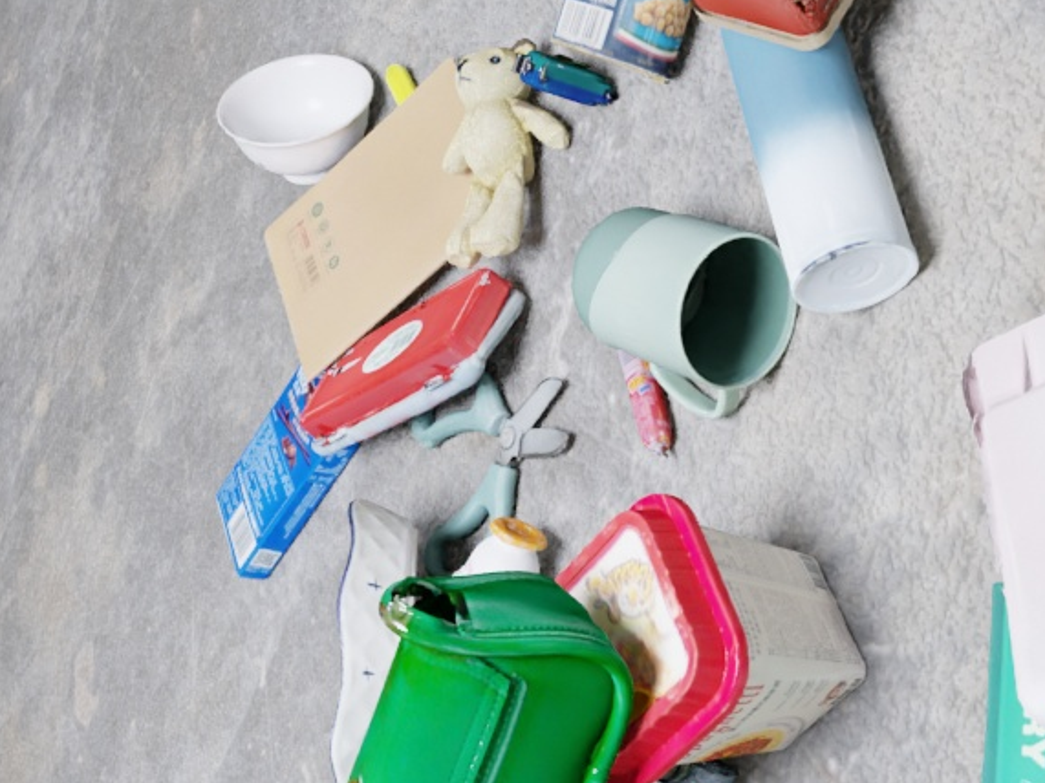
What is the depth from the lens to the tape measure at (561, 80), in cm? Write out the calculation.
Opposite edges: (517, 64), (618, 93)
True span across the view ~ 6.5 cm
Span in the image = sqrt((618 - 517)**2 + (93 - 64)**2) = 105 px
Focal length ~ 1680 px
Distance = focal length * true span / span in the image = 1680 * 6.5 / 105 = 104.0 cm
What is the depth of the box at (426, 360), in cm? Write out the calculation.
Opposite edges: (302, 431), (524, 293)
True span across the view ~ 17.4 cm
Span in the image = sqrt((524 - 302)**2 + (431 - 293)**2) = 261 px
Distance = focal length * true span / span in the image = 1680 * 17.4 / 261 = 112.0 cm
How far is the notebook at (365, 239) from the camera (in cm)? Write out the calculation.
Opposite edges: (452, 63), (306, 377)
True span across the view ~ 24.4 cm
Span in the image = sqrt((452 - 306)**2 + (377 - 63)**2) = 346 px
Distance = focal length * true span / span in the image = 1680 * 24.4 / 346 = 118.5 cm
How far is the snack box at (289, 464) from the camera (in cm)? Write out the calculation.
Opposite edges: (297, 371), (243, 577)
True span across the view ~ 16.0 cm
Span in the image = sqrt((297 - 243)**2 + (577 - 371)**2) = 213 px
Distance = focal length * true span / span in the image = 1680 * 16.0 / 213 = 126.2 cm
